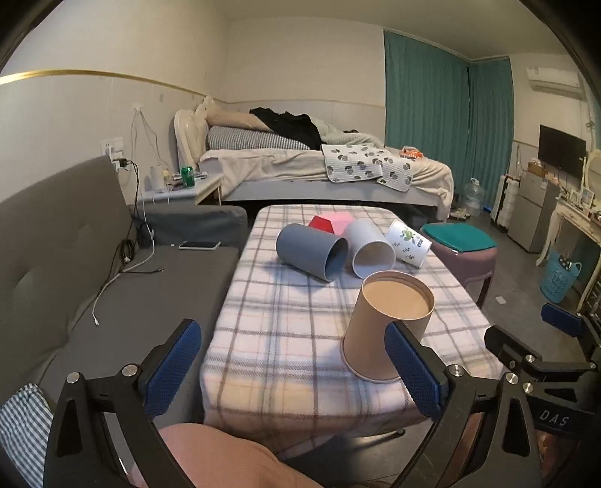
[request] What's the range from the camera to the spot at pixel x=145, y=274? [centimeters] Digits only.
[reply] 70.0
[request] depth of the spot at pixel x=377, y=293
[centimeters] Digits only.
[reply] 20.4
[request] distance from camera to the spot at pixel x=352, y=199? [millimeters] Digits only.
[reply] 1570
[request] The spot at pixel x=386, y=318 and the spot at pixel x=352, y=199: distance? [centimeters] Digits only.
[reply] 151.3
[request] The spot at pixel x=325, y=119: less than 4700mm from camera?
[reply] yes
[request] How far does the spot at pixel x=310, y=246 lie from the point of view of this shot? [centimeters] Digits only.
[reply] 33.8
